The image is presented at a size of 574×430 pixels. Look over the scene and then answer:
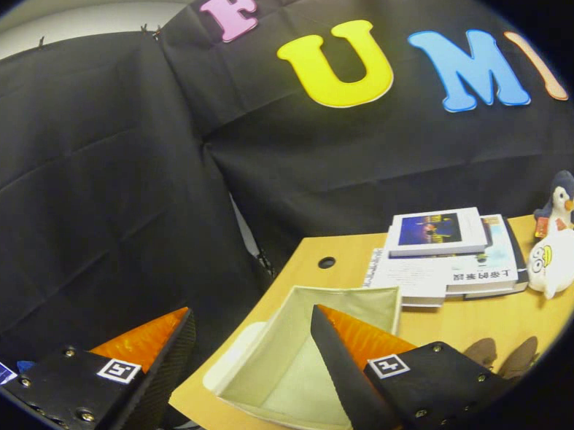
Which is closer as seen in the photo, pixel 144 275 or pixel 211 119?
pixel 144 275

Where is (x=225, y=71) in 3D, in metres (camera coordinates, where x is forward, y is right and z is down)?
(0.757, -0.215, -0.647)

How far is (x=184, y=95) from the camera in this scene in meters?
0.848

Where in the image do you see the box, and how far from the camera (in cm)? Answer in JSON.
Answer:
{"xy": [304, 354], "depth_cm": 40.1}

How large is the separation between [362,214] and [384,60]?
0.604m

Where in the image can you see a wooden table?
(479,317)

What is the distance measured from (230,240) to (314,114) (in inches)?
26.28

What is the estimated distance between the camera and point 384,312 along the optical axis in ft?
1.105

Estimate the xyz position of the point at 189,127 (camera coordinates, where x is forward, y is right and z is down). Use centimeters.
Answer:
(87.5, -39.4, -42.1)

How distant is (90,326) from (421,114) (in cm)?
124.6

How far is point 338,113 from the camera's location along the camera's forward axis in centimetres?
69.3

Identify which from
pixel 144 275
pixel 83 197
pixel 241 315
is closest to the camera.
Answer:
pixel 83 197

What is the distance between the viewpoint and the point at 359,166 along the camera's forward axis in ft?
2.477

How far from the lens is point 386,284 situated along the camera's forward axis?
44.3 cm

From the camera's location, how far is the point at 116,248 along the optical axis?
0.598 metres

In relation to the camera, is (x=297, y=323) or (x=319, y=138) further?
(x=319, y=138)

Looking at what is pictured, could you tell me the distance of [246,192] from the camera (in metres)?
1.007

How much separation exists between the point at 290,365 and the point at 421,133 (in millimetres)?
764

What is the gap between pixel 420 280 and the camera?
1.355 feet
